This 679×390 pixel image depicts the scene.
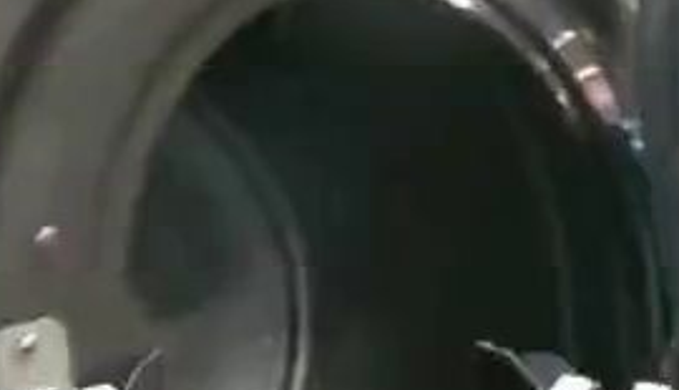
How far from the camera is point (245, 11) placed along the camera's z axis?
45.4 cm

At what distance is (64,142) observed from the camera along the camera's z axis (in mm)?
389

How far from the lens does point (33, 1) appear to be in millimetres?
370

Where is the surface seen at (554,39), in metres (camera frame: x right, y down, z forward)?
(0.148, -0.109, 0.583)

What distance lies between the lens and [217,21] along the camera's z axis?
0.444 m

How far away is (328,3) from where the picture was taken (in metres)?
0.503

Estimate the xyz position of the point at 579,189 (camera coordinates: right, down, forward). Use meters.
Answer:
(0.176, -0.004, 0.626)

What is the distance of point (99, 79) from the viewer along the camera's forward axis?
401mm

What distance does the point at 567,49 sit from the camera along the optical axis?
1.929 ft

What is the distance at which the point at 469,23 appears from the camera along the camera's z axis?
561 millimetres

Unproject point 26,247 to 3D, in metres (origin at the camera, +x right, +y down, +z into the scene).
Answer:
(-0.145, 0.024, 0.375)

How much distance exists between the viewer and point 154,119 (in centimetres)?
42.1
